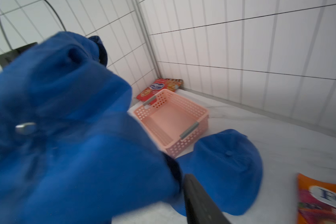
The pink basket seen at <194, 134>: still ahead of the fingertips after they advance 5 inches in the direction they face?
Yes.
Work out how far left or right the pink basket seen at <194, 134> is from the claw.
6.4 inches right.
